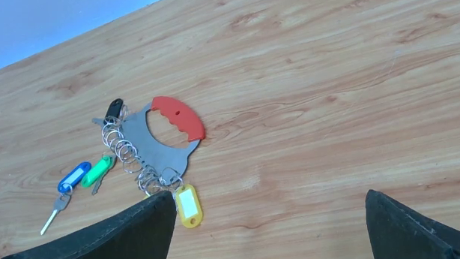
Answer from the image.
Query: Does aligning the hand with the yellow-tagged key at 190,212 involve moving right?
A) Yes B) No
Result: B
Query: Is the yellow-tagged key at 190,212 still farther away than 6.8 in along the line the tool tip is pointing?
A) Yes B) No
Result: B
